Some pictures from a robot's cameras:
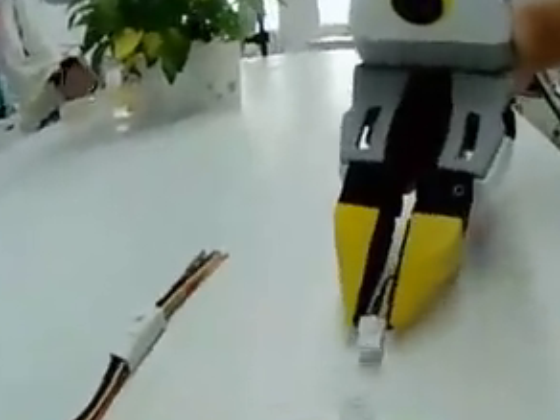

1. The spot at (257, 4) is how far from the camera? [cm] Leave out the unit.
68.8
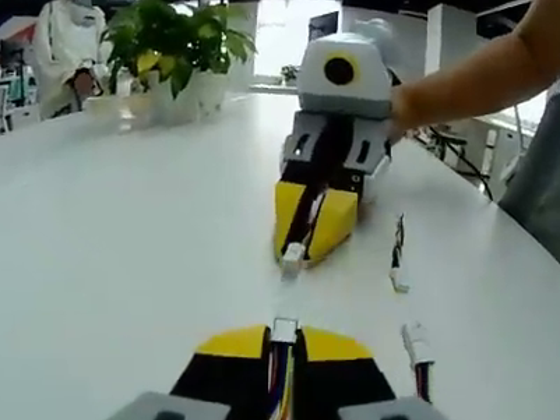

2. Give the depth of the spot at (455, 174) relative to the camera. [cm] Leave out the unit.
39.8
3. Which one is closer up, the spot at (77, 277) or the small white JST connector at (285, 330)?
small white JST connector at (285, 330)
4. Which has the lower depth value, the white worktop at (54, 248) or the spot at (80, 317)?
spot at (80, 317)
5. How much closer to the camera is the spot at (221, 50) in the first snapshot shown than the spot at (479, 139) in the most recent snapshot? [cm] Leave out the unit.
241.0
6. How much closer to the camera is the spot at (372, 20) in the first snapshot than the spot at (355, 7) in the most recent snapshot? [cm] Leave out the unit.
424.5
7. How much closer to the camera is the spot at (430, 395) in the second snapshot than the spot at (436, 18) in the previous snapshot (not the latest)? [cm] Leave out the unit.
6.2
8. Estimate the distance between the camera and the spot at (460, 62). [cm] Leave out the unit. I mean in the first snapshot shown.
17.4
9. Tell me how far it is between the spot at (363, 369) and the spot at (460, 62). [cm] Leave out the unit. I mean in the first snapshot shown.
14.8
